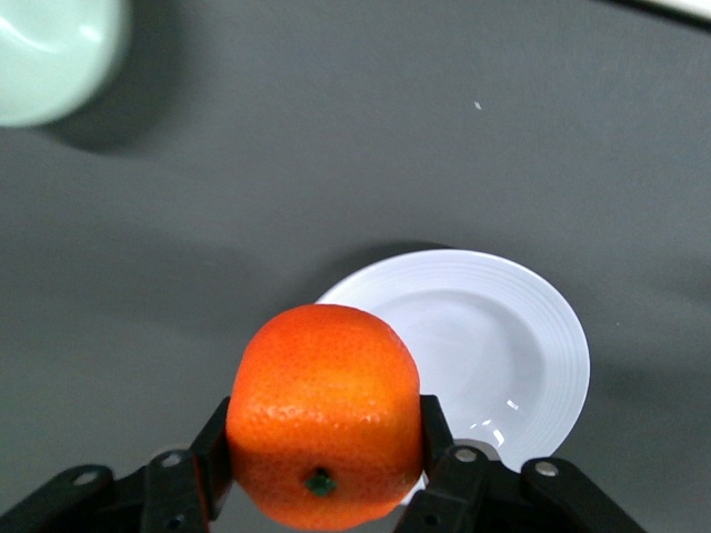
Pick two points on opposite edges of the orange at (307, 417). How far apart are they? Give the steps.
Real size ≈ 6.0 cm
Edge pixels: (227, 417), (420, 417)
Size in the image = 420 − 227 = 193 px
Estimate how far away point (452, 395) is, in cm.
33.9
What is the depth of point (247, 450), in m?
0.12
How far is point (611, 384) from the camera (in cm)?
34.9
